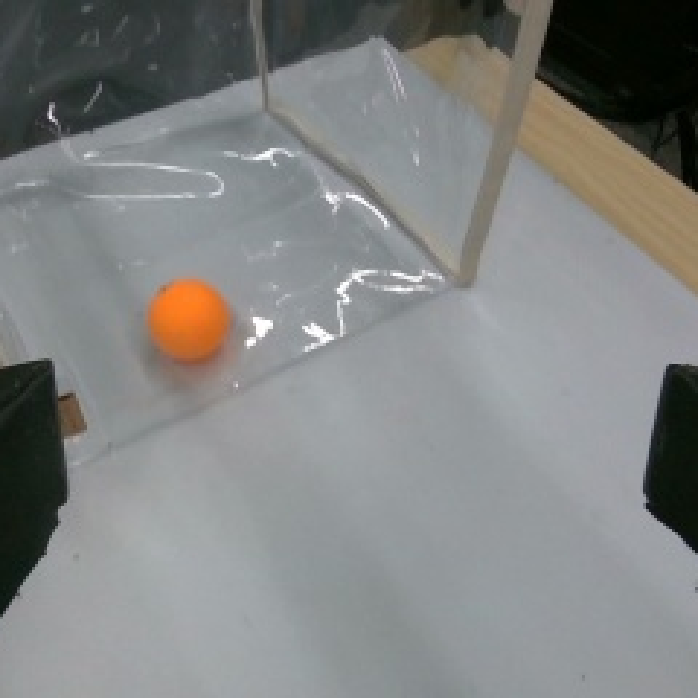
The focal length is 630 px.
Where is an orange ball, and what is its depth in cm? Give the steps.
Pixel: (187, 312)
Edges: (149, 319), (228, 319)
Apparent size = 228 - 149 = 79 px
Actual size ~ 3.8 cm
Depth = focal length * actual size / apparent size = 630 * 3.8 / 79 = 30.3 cm
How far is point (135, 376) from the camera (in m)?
0.324
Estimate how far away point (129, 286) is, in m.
0.357
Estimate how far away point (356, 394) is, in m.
0.318
